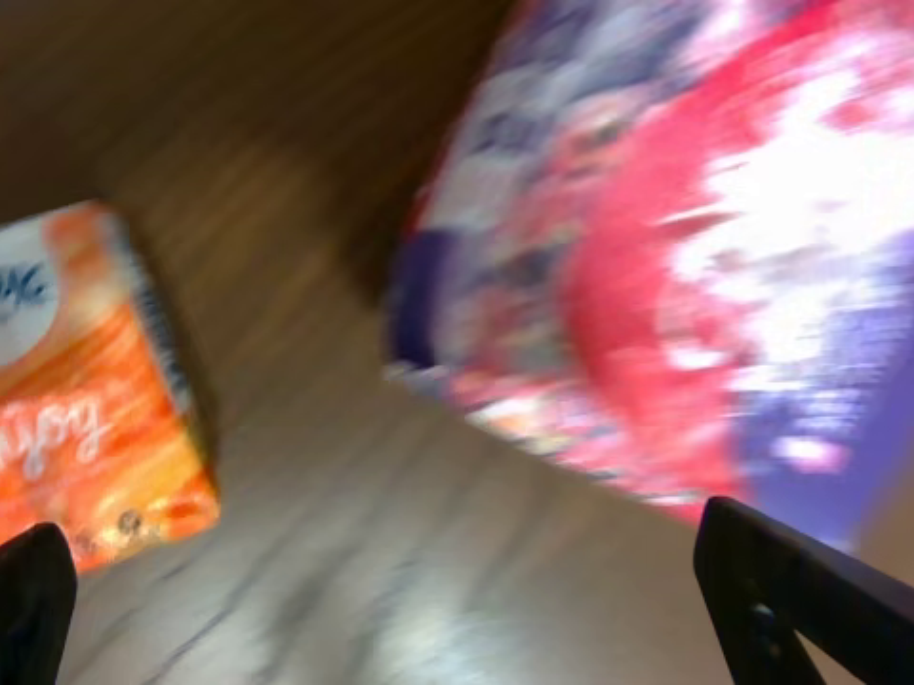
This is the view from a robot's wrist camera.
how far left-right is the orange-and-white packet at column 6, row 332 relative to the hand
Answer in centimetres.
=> Best guess: 7.1 centimetres left.
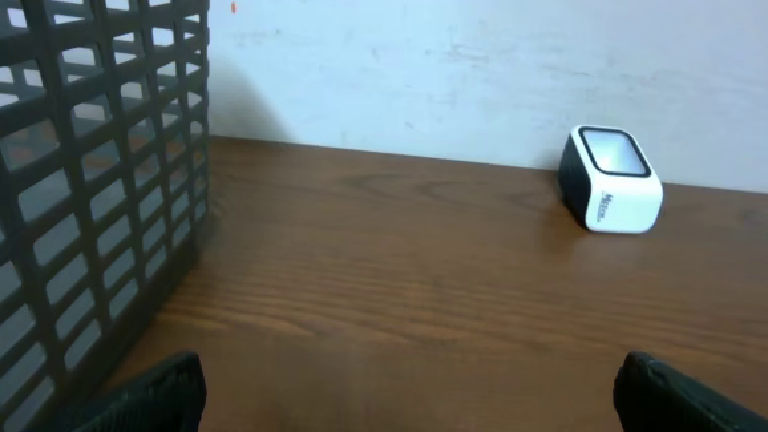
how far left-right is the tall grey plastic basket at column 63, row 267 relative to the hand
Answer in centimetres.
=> Best guess: 16.2 centimetres left.
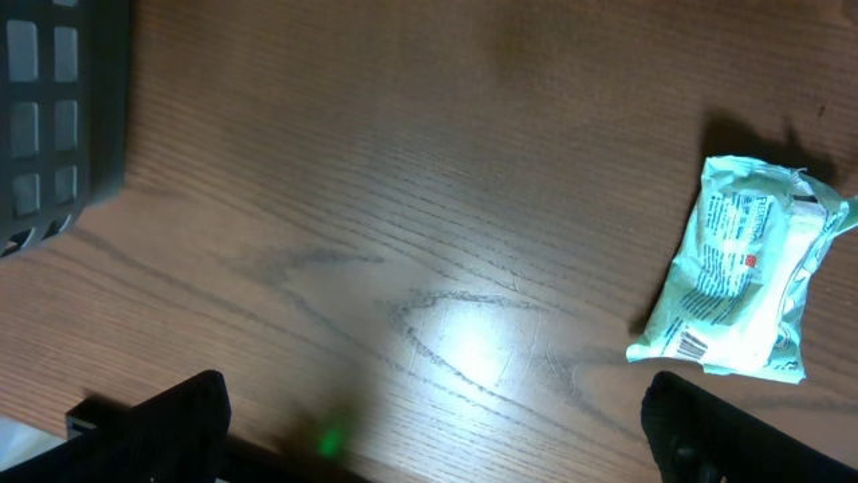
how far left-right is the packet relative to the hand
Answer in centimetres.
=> Best guess: 15.7 centimetres right.
